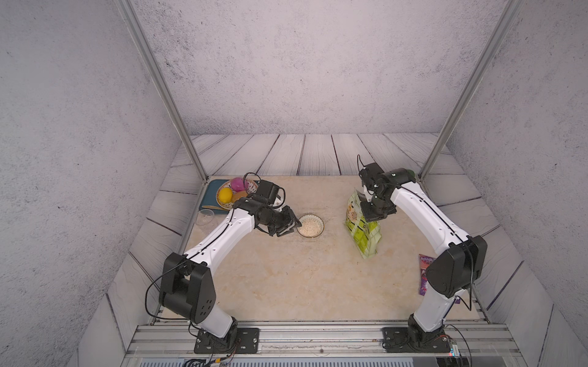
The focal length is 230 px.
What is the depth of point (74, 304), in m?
0.559
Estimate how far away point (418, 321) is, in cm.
64.3
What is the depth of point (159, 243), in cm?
88.6
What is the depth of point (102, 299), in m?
0.635
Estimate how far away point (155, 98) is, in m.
0.887
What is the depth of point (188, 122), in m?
1.029
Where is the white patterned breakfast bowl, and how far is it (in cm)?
(312, 226), 98.0 cm
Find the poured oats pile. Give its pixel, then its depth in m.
(313, 226), 0.981 m
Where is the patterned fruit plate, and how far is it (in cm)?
(252, 183), 116.2 cm
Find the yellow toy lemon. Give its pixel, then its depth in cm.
(225, 194), 109.4 cm
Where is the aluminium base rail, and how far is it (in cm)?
(276, 340), 75.8 cm
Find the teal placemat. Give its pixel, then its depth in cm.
(208, 198), 113.7 cm
